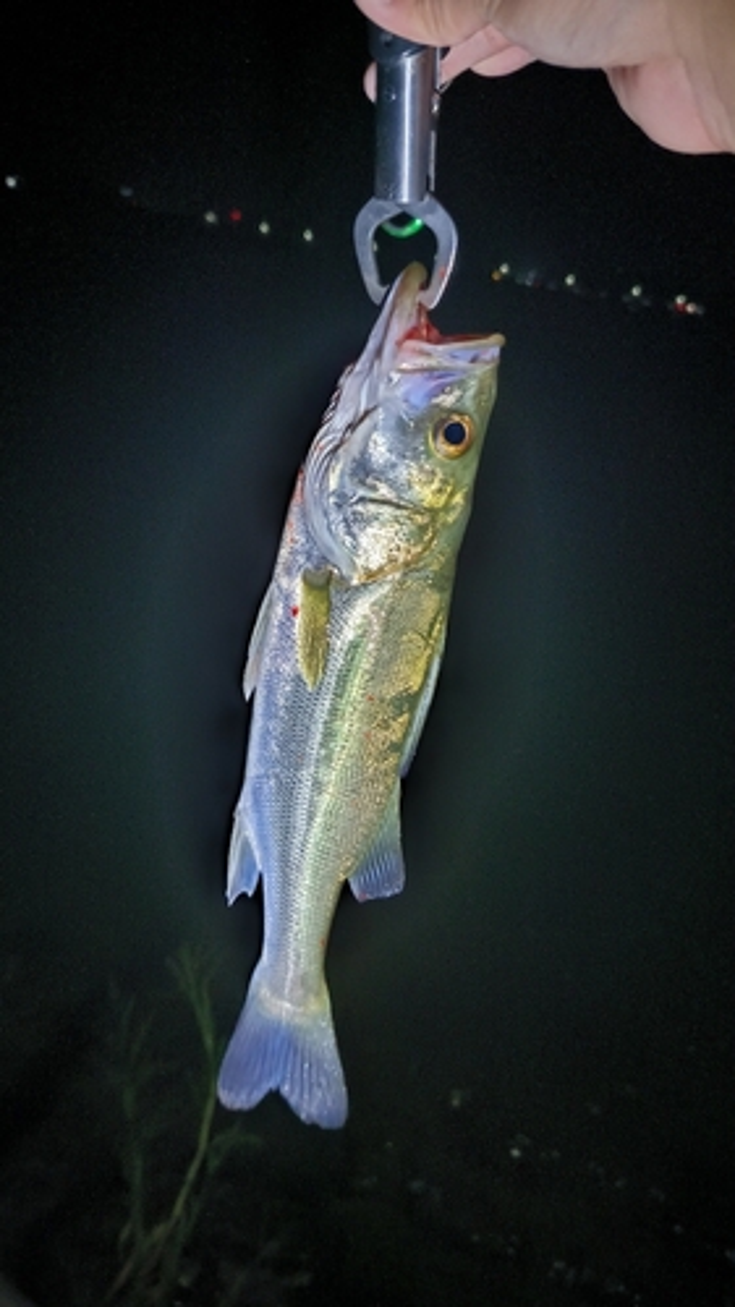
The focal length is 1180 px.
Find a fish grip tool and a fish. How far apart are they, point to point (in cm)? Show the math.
Fish grip tool: pixel (404, 158), depth ≈ 42.9 cm
Fish: pixel (351, 680), depth ≈ 50.7 cm
Offset in the image plane ≈ 19.3 cm
Depth offset = 50.7 − 42.9 = 7.8 cm
Distance = √(offset in the image plane² + depth offset²) = √(19.3² + 7.8²) = 20.8 cm
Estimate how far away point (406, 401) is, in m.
0.471
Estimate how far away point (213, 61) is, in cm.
66.1
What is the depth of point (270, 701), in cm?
51.0
